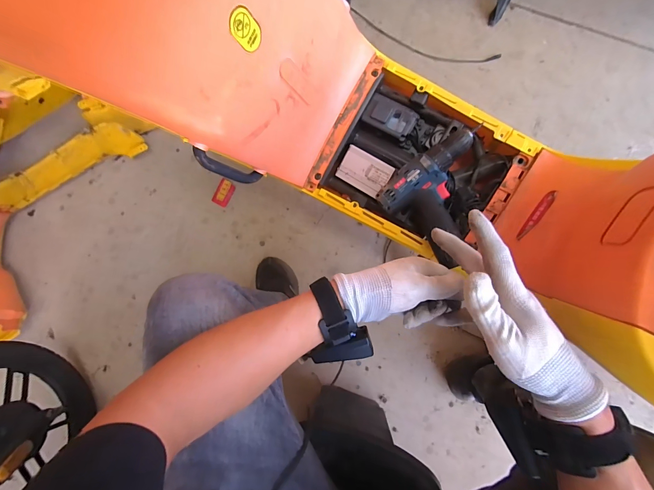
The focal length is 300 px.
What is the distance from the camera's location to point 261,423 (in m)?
0.346

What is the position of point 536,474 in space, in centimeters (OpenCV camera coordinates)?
(19.5, 21.4, 28.0)

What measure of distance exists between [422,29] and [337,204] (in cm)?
66.6

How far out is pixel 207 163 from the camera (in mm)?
443

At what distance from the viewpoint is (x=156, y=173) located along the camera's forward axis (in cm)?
88.0

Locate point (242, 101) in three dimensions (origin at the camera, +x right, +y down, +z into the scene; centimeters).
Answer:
(-11.3, -19.3, 40.3)

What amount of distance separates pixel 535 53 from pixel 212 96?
3.051 feet

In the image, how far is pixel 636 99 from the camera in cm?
81.2

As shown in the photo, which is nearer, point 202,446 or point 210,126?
point 202,446

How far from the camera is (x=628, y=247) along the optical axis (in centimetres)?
25.6

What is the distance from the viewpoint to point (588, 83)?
0.819m

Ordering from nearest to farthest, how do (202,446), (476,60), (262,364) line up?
(262,364) → (202,446) → (476,60)

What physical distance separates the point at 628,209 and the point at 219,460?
0.472 metres

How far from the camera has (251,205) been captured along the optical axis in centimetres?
83.4

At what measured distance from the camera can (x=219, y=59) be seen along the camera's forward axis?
342 mm

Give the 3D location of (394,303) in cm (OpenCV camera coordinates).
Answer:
(6.9, 6.0, 30.5)

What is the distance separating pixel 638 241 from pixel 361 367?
0.648 m

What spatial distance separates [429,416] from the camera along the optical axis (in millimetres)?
756

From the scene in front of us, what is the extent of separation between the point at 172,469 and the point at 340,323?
8.97 inches

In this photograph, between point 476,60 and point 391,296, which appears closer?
point 391,296

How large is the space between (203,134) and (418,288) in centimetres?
33.7

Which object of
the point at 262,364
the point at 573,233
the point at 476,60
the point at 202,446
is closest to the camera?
the point at 262,364

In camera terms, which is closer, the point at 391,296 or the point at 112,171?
the point at 391,296
